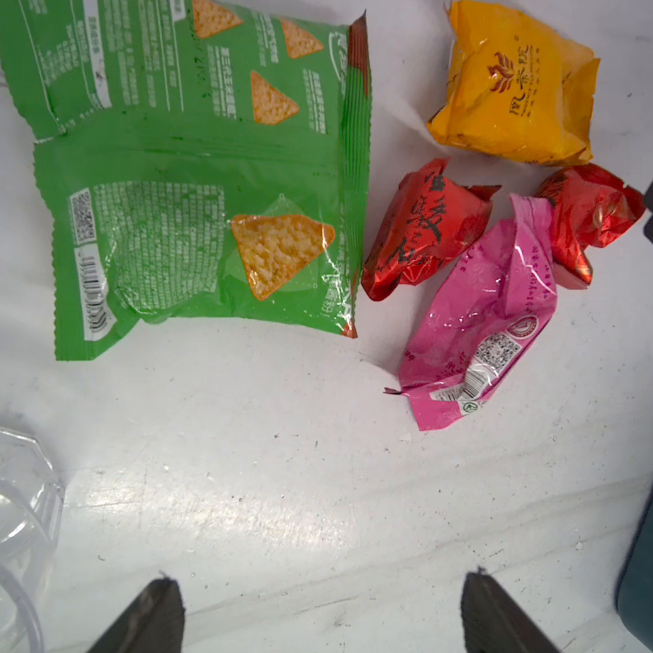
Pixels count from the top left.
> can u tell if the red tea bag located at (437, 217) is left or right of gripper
right
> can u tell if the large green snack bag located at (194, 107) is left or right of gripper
left
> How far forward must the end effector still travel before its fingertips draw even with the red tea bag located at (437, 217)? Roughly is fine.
0.13 m
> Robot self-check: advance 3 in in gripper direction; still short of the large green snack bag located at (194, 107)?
yes
